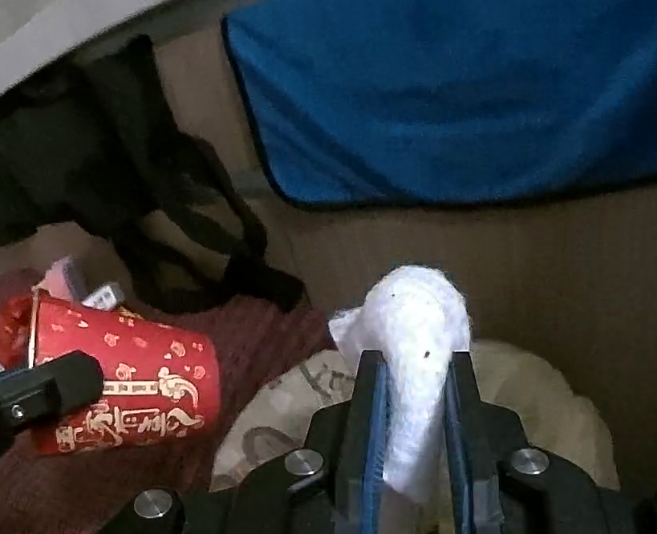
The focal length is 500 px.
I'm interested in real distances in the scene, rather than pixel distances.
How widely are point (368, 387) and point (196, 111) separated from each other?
360 millimetres

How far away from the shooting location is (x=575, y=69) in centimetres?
25.7

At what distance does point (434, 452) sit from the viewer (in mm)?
108

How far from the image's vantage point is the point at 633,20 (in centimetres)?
22.4

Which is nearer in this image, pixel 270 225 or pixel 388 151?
pixel 388 151

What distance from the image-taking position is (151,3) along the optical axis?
1.102ft

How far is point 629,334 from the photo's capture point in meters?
0.35

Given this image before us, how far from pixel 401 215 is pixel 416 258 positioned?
0.04 m

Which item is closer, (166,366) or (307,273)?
(166,366)

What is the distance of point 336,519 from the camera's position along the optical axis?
7.1cm

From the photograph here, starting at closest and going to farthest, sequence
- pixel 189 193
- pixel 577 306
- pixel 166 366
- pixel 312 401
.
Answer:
pixel 166 366 → pixel 312 401 → pixel 577 306 → pixel 189 193

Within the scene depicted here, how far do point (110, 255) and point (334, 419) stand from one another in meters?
0.55

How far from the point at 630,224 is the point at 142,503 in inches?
13.56

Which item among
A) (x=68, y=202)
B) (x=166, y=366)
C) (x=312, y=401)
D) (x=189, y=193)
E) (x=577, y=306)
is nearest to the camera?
(x=166, y=366)

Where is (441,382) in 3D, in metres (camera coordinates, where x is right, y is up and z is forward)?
(0.025, -0.027, 0.110)

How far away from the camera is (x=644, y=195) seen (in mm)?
288

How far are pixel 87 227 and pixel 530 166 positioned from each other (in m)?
0.46

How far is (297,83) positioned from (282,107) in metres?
0.02

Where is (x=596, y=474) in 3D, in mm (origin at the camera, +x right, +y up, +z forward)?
(130, -108, 207)

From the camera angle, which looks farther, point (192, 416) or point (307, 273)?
point (307, 273)

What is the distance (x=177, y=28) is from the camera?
1.201 feet

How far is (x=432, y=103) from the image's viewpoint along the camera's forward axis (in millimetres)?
308

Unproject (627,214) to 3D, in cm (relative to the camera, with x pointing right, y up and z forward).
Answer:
(20.9, 3.6, 30.0)
